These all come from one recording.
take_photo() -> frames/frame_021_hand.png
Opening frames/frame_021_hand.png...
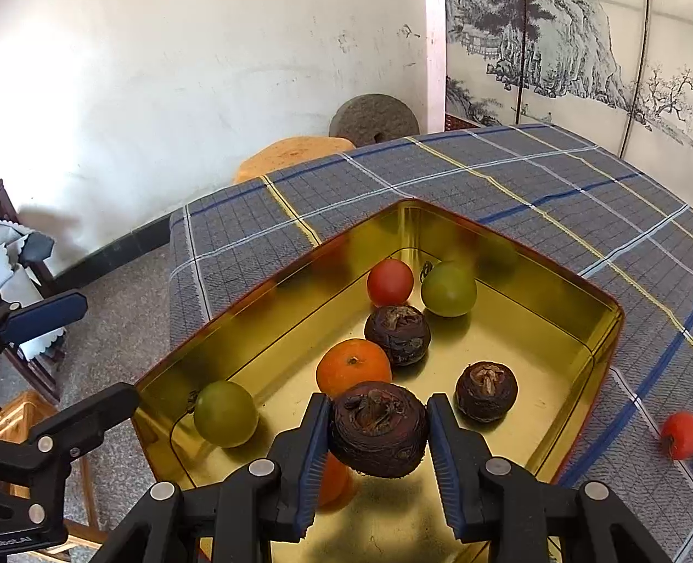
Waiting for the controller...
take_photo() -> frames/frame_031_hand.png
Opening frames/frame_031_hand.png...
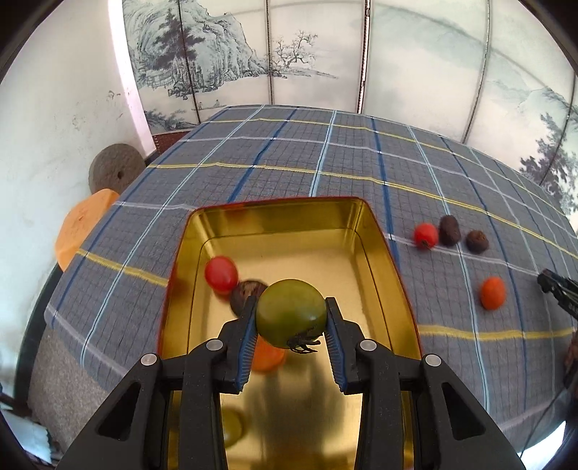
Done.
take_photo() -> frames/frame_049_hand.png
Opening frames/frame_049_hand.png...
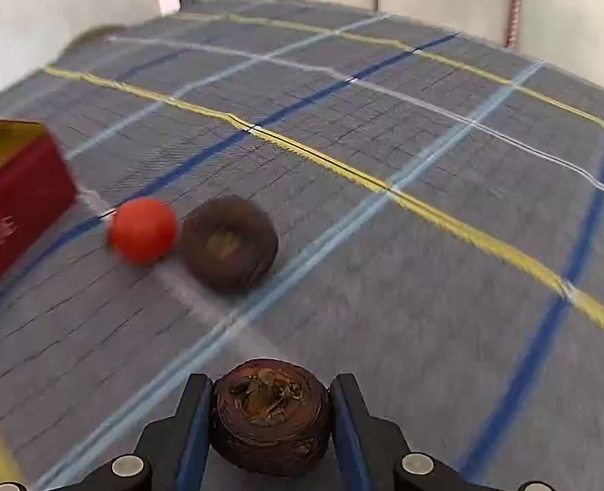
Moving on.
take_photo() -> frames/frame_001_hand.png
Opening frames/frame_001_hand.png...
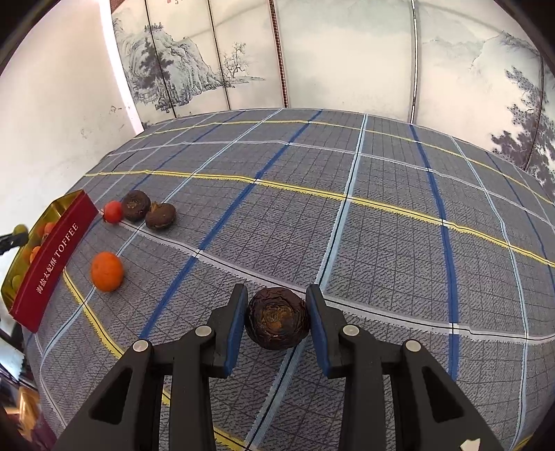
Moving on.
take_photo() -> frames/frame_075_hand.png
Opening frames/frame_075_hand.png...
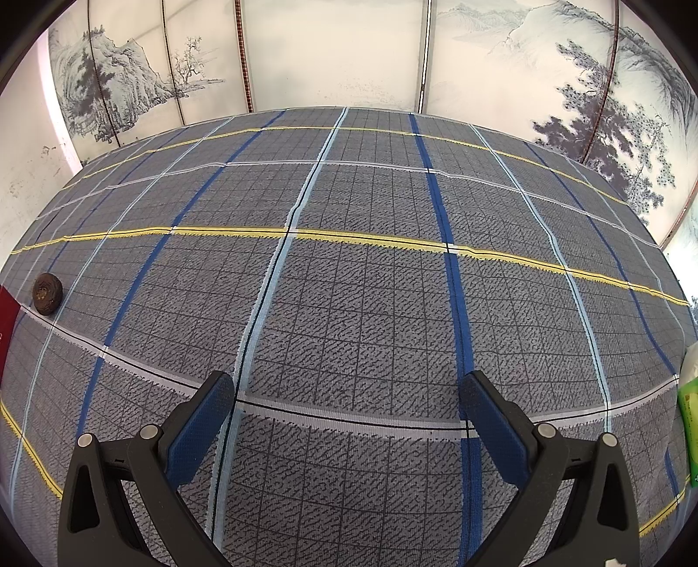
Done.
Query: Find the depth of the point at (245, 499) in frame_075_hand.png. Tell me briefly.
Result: About 8.1 centimeters from the camera.
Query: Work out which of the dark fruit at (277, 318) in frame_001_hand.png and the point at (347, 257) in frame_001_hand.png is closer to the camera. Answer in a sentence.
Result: The dark fruit at (277, 318) in frame_001_hand.png is nearer the lens.
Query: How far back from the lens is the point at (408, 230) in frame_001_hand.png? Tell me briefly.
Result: 16.4 centimeters.
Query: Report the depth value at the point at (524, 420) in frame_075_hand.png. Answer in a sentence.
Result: It's 6.5 centimeters away.
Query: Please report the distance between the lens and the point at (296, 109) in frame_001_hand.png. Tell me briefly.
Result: About 45.3 centimeters.
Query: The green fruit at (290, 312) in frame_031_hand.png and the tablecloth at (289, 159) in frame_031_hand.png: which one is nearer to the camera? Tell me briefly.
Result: The green fruit, I think.
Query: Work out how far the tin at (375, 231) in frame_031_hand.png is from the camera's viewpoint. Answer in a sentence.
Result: That's 18.8 centimeters.
